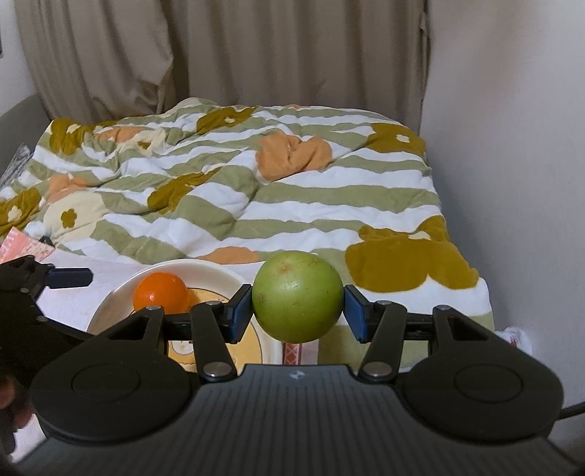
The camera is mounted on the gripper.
How wide is the green fruit at column 297, row 291, so I know how far to open the claw?
(A) 205 millimeters
(B) 42 millimeters
(C) 19 millimeters
(D) 93 millimeters
-> B
Say which is nearer to the lens: the orange at column 165, row 290 or the green fruit at column 297, row 291.
(A) the orange
(B) the green fruit
-> B
i need the depth for the plate at column 210, row 281
(A) 163 millimeters
(B) 264 millimeters
-> B
